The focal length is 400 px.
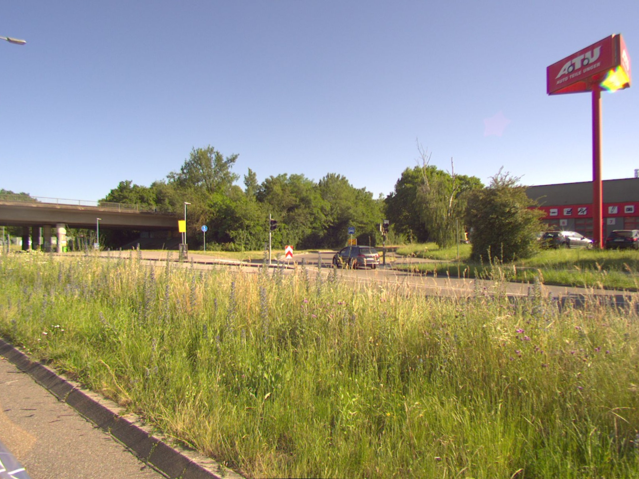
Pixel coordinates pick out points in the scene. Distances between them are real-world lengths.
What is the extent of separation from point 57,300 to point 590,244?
101ft

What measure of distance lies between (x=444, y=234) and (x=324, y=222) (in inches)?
1490

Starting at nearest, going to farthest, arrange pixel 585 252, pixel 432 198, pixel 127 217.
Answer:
1. pixel 585 252
2. pixel 432 198
3. pixel 127 217

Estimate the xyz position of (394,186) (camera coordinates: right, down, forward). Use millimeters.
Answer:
(14390, -10076, 78057)

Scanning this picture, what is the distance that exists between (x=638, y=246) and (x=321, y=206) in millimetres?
51705

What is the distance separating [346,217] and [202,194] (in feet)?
95.5

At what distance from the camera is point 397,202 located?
222ft

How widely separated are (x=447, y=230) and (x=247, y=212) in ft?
105

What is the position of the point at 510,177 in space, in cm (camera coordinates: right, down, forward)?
(1332, -420, 2858)

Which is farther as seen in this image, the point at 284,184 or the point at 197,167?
the point at 284,184

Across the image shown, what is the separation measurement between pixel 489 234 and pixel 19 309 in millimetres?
27758

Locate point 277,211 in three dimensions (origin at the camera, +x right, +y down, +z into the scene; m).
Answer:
(-7.30, -4.74, 68.33)

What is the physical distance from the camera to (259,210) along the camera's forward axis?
65.0 metres

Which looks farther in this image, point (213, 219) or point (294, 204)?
point (294, 204)

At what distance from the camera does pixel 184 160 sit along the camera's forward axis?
65.4 metres

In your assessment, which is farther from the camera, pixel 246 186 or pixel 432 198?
pixel 246 186

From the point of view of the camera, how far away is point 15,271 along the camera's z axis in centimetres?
1143

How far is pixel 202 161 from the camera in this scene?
60.9m

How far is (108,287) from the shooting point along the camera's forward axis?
7.53m

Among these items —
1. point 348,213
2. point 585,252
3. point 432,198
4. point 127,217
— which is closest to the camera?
point 585,252

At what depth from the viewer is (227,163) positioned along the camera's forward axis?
64.9m

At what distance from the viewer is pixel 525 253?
2714cm

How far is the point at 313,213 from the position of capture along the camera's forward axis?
2794 inches
